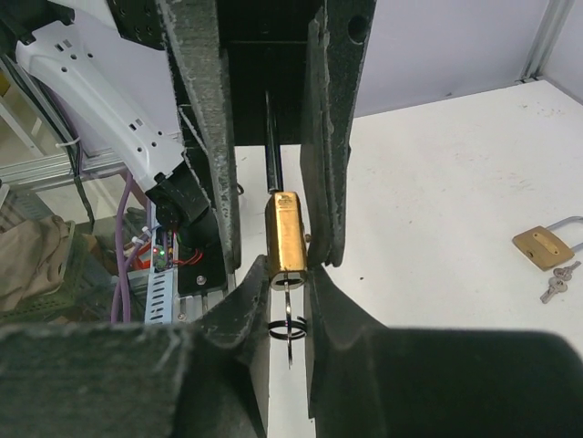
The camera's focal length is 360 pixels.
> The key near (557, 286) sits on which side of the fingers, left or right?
Right.
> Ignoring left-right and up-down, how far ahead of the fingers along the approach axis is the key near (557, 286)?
Around 0.137 meters.
